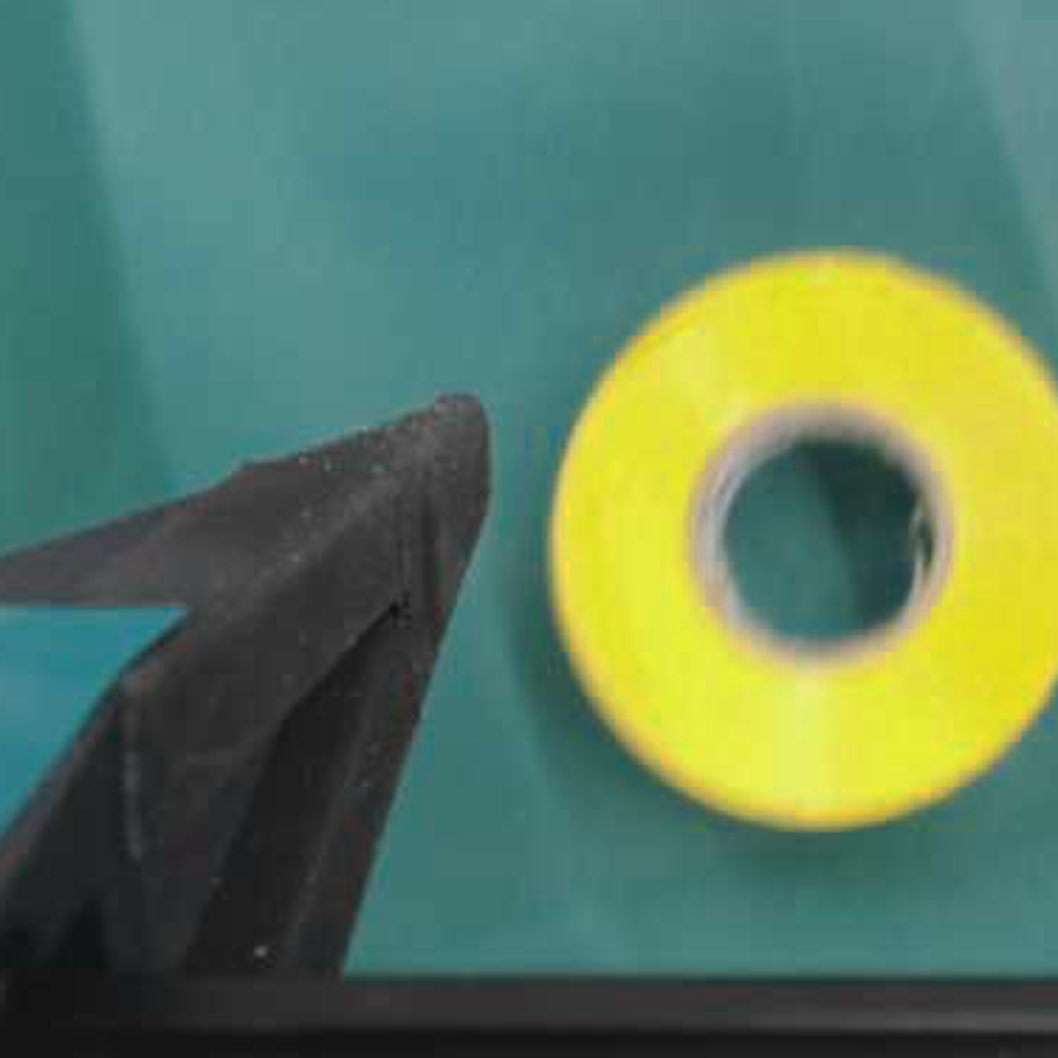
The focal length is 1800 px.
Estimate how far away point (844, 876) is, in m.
0.254
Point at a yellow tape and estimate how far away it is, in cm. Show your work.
Location: (791, 734)
Edge pixels: (778, 260), (859, 822)
Size in the image = √((859 - 778)² + (822 - 260)²) = 568 px
Actual size ≈ 7.7 cm
Depth = focal length × actual size / size in the image = 1800 × 7.7 / 568 = 24.4 cm
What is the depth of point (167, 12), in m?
0.291
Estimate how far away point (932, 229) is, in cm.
26.9
